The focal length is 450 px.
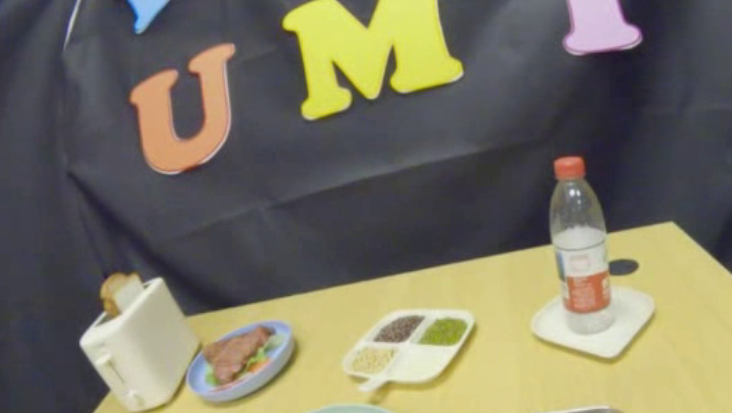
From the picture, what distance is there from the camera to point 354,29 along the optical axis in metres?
0.906

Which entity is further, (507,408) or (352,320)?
(352,320)

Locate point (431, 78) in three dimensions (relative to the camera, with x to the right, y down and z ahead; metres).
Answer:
(0.111, -0.300, 0.890)

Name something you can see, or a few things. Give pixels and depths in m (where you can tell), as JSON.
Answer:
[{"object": "blue-rimmed dish", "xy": [240, 359], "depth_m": 0.647}, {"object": "clear bottle", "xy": [581, 246]}, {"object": "white square coaster", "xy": [604, 341], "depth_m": 0.421}, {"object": "white toaster", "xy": [139, 342]}, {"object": "white divided tray", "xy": [409, 345], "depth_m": 0.560}]

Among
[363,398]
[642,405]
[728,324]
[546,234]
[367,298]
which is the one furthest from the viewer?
[546,234]

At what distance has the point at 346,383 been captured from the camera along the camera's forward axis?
21.35 inches

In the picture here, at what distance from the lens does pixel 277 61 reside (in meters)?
0.952

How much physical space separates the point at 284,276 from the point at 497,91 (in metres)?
0.655

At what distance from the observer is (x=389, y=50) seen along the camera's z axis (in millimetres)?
901

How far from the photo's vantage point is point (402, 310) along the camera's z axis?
66.4cm

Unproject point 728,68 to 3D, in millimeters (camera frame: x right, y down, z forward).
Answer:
(692, -378, 669)

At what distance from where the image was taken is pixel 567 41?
2.597 feet

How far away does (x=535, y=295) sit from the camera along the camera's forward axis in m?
0.605

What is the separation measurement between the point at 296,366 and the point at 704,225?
2.894 ft

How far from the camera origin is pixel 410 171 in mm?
932

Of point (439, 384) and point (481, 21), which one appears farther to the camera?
point (481, 21)

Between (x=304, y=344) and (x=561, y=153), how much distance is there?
643 mm

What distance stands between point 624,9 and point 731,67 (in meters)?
0.272
